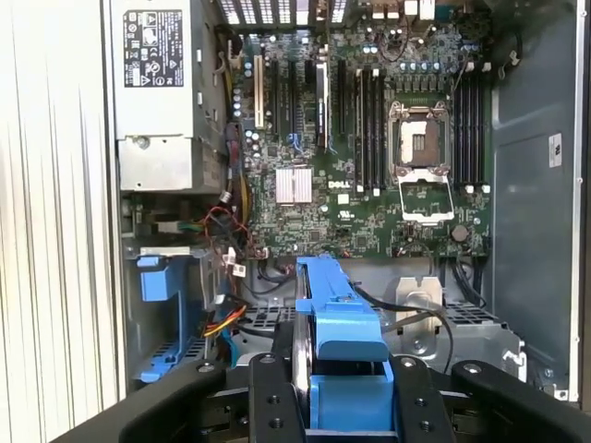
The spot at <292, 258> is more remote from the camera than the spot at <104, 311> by 0.16 m.
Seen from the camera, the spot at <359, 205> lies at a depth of 0.47 m.
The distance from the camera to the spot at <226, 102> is 0.45 m.
